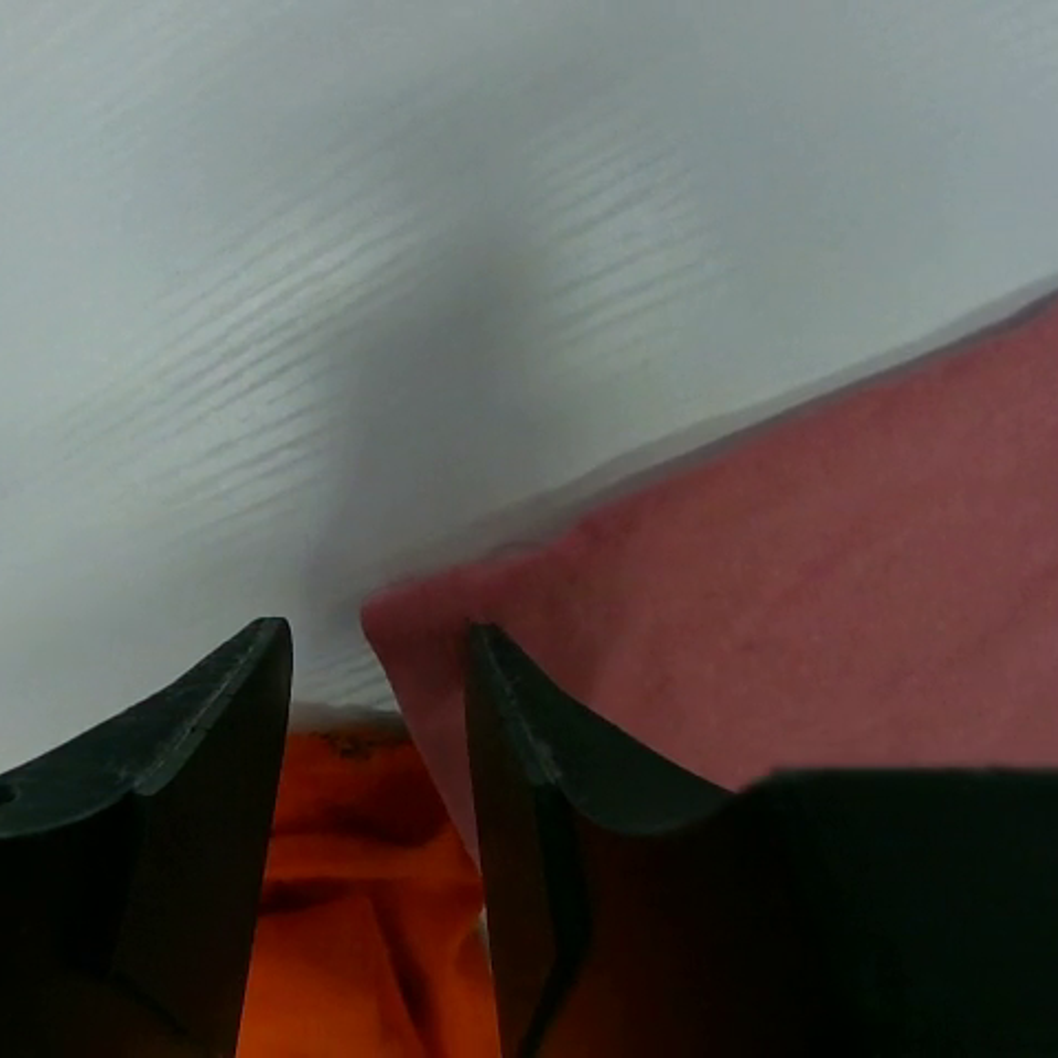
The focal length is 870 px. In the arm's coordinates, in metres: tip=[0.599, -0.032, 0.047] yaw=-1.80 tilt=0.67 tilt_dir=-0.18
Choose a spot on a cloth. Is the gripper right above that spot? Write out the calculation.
Cloth: at (880, 585)
Where the gripper would land: (382, 618)
Offset right in the image ≈ 0.092 m
Offset up in the image ≈ 0.008 m
Image right, in the arm's axes = (cos(yaw), sin(yaw)) = (cos(-1.80), sin(-1.80)) = (-0.227, -0.974)
Image up, in the arm's axes = (-sin(yaw), cos(yaw)) = (0.974, -0.227)
Move = offset right · image right + offset up · image up = 0.092 · (-0.227, -0.974) + 0.008 · (0.974, -0.227) = (-0.013, -0.091) m
New position = tip + move = (0.599, -0.032) + (-0.013, -0.091) = (0.586, -0.123) m
Length of the move = √((-0.013)² + (-0.091)²) = 0.092 m
Lined up (within 0.02 m)? 0.092 ≥ 0.02, so no
